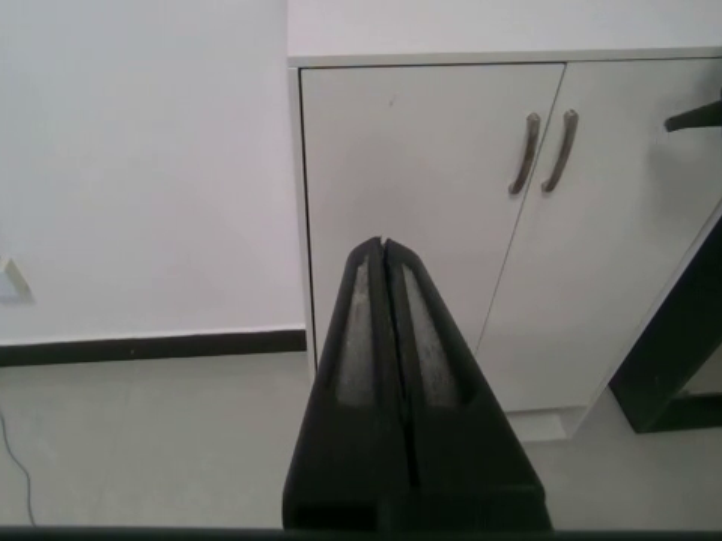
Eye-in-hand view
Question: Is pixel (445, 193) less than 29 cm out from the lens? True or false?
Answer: false

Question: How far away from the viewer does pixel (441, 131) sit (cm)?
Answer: 52.1 cm

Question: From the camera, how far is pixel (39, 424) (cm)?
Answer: 104.8 cm

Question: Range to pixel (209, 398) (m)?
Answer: 1.109 m

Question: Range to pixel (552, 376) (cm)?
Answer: 89.9 cm

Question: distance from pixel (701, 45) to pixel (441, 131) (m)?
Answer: 0.267 m

